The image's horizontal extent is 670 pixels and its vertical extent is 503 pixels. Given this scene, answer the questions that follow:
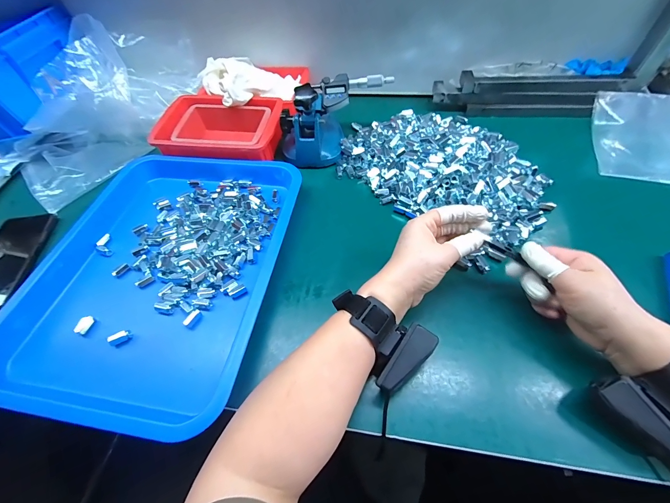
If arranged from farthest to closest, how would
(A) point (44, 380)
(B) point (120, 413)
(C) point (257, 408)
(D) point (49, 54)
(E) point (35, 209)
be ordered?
1. (D) point (49, 54)
2. (E) point (35, 209)
3. (A) point (44, 380)
4. (B) point (120, 413)
5. (C) point (257, 408)

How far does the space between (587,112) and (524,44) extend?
0.548 feet

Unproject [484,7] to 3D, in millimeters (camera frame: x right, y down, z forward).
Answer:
(251, -411, 519)

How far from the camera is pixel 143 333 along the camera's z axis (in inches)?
14.18

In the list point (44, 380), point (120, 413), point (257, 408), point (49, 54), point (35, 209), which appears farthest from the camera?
point (49, 54)

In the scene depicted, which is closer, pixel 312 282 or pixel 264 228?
pixel 312 282

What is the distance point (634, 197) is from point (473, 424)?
41.4 cm

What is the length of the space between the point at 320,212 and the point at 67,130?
486mm

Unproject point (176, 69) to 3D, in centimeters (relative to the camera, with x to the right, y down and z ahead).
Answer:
(-33.0, -37.8, 63.2)

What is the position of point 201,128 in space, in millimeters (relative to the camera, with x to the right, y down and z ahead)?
(-250, -229, 567)

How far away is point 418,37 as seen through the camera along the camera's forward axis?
0.557 meters

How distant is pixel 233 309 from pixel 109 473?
3.554ft

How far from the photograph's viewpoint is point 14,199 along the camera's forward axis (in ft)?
1.636

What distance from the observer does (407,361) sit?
0.949ft

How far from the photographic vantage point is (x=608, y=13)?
50.9cm

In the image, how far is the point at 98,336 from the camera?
35.8 centimetres

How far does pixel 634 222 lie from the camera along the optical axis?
0.428 metres

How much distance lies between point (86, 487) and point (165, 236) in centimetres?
103.6

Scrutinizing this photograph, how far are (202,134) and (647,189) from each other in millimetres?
726

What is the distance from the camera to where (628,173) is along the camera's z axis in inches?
18.59

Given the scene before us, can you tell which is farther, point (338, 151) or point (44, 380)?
point (338, 151)

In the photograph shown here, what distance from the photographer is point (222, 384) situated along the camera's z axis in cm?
29.4
